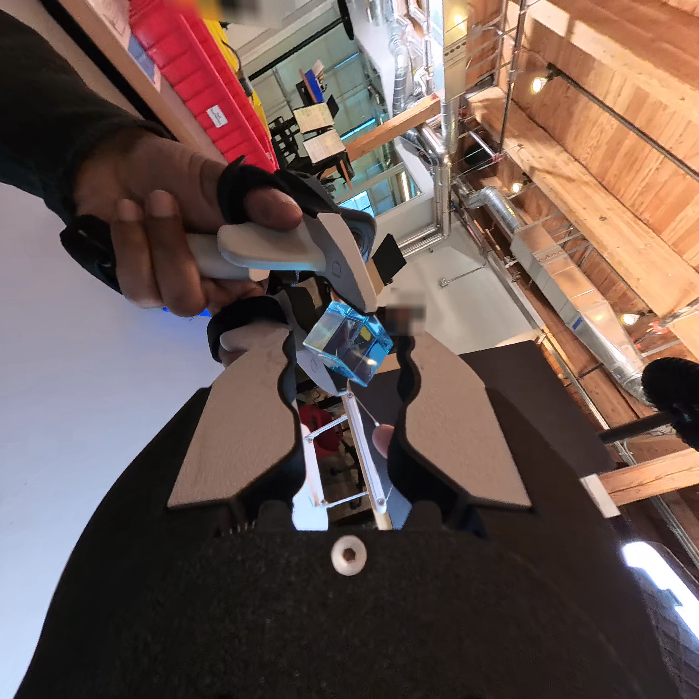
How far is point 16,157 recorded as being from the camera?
151mm

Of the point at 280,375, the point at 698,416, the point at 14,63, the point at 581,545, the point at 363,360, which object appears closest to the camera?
the point at 581,545

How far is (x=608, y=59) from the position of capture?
6.712 feet

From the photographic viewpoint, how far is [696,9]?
182.7 centimetres

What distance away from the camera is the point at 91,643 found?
0.043 m

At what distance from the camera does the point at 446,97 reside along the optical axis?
11.499 ft

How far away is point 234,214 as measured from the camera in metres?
0.137

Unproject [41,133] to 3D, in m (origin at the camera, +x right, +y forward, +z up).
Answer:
(-0.156, 0.149, 0.110)

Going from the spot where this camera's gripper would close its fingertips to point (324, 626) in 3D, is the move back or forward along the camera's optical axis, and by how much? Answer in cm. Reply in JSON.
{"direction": "back", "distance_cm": 10.2}

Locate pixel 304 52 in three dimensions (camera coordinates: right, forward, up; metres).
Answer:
(-0.742, 4.881, 4.948)

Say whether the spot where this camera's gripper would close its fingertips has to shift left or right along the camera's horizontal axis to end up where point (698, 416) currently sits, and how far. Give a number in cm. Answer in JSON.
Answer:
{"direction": "right", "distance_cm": 126.0}

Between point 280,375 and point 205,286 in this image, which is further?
point 205,286

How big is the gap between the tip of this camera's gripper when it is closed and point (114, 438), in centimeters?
28.7

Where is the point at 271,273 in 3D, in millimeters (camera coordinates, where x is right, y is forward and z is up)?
(-52, 195, 51)

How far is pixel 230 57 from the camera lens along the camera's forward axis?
35.97 inches

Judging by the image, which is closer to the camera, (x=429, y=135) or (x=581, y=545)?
(x=581, y=545)

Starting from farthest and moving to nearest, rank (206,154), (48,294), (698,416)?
(698,416)
(206,154)
(48,294)

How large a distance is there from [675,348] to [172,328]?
4.231m

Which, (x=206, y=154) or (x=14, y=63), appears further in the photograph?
(x=206, y=154)

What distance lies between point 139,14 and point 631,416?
529.0cm

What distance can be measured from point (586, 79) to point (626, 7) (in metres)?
0.676

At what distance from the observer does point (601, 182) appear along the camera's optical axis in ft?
9.742

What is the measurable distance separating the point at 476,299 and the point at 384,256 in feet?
10.956

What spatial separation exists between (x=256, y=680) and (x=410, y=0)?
6499 millimetres

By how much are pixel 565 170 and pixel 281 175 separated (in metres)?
4.182

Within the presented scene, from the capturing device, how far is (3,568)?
0.191m

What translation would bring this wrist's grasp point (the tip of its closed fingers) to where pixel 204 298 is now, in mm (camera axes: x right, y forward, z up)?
(-78, 16, 19)
